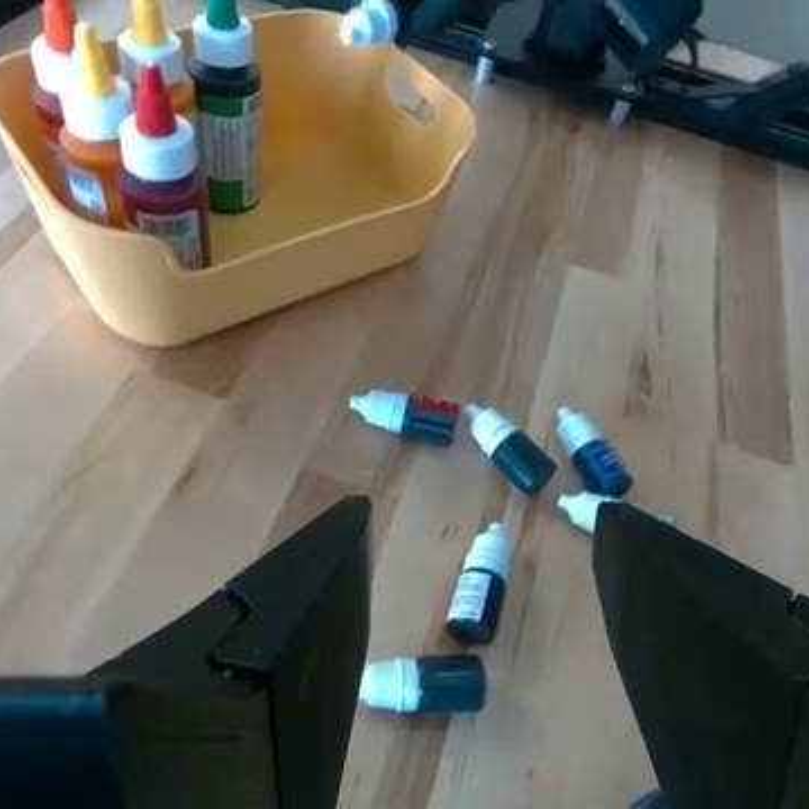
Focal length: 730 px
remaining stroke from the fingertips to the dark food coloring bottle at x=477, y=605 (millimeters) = 133
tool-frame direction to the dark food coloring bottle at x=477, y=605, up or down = down
